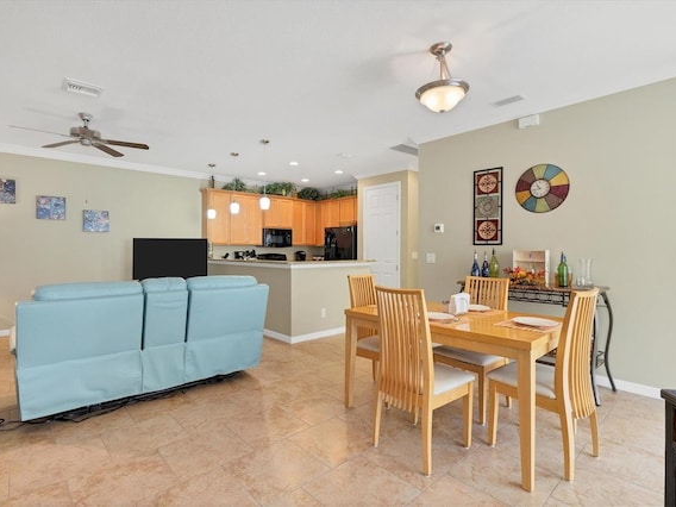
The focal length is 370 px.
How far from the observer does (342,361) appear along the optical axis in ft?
13.1

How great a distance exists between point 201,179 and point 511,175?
5.34 meters

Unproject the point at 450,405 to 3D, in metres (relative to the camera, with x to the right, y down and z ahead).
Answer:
(0.89, 1.20, 2.91)

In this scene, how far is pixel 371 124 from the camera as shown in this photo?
13.8 ft

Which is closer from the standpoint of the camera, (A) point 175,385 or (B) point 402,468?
(B) point 402,468

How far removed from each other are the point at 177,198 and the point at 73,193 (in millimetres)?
1536

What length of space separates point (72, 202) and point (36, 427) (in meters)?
4.12

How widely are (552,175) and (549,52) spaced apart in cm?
125

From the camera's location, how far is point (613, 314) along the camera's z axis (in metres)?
3.24

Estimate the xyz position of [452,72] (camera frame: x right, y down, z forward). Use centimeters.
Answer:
(93, -147, 298)

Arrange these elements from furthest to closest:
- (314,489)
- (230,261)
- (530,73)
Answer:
(230,261), (530,73), (314,489)

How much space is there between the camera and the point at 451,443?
7.59 ft

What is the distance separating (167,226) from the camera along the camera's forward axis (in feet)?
21.3

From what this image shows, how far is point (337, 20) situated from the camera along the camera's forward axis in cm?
231

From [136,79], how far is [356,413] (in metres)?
3.24

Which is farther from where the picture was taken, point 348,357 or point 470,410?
point 348,357

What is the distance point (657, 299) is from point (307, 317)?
11.8 ft

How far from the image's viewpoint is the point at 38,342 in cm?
236

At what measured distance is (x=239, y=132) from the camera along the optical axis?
449 cm

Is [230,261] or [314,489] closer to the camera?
[314,489]

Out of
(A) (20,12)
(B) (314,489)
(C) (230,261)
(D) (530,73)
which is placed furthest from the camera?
(C) (230,261)

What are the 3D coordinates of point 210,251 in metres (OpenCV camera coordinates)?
(-2.40, -0.03, 6.91)

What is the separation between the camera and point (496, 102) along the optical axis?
3564mm
